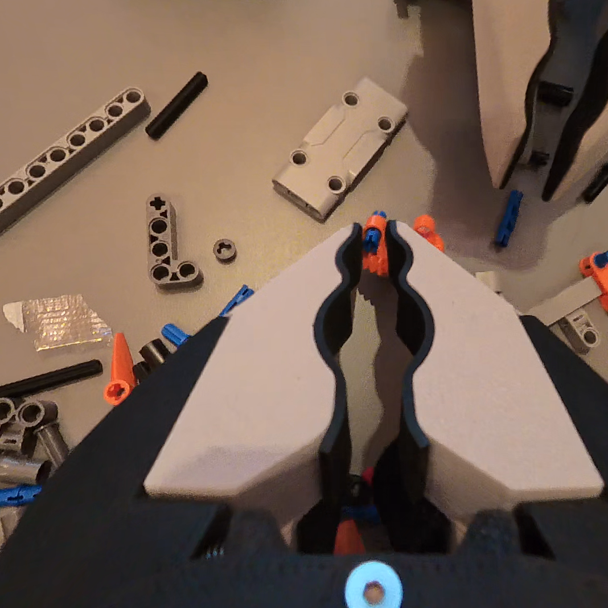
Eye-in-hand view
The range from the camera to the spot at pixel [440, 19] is 18.6cm.
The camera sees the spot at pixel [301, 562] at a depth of 5.5cm.
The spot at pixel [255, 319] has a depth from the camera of 9.7cm.
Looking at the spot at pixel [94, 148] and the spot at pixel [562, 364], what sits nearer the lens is the spot at pixel [562, 364].
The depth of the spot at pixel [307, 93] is 17.9cm.
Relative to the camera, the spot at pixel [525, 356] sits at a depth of 8.0cm.
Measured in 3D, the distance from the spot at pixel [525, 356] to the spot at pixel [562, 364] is 0.6cm.
